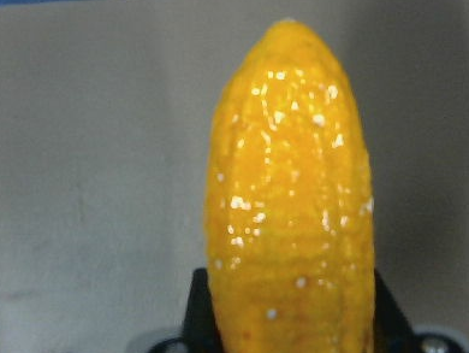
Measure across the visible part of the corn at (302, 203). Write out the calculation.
Actual span ≈ 4.3 cm
Endpoints: (204, 205), (373, 203)
Apparent span = √((373 − 204)² + (205 − 203)²) = 169 px
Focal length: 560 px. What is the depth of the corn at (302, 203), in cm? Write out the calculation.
Distance from the camera = focal length × actual span / apparent span = 560 × 4.3 / 169 = 14.2 cm
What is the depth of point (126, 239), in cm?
21.6
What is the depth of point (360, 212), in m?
0.137
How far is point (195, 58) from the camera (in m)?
0.210
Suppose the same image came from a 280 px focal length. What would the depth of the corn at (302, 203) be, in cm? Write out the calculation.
Distance from the camera = focal length × actual span / apparent span = 280 × 4.3 / 169 = 7.1 cm
